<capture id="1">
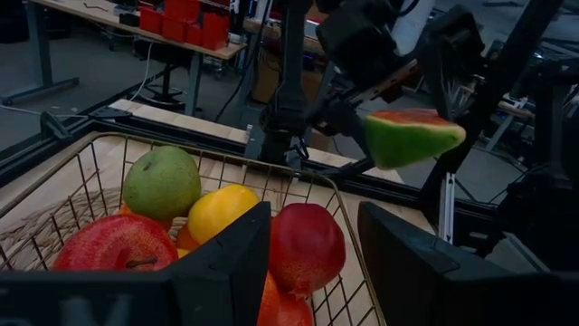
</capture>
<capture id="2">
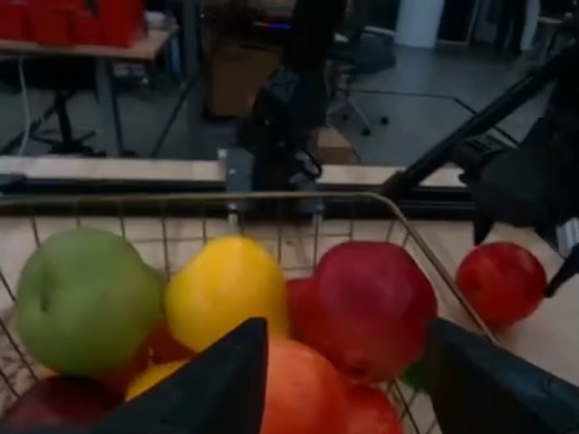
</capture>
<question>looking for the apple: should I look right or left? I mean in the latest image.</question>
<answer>Left</answer>
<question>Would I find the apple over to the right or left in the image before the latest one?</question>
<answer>Left</answer>
